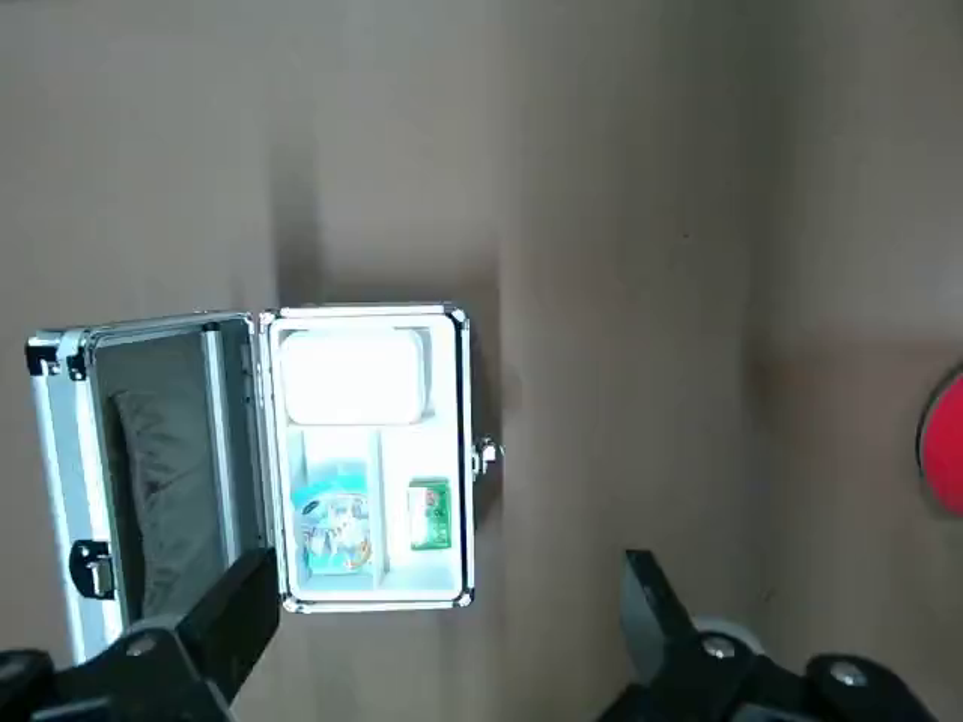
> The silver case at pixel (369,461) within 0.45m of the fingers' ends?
Yes.
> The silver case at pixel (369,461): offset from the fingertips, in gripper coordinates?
Left 0.095m, down 0.070m and forward 0.332m.
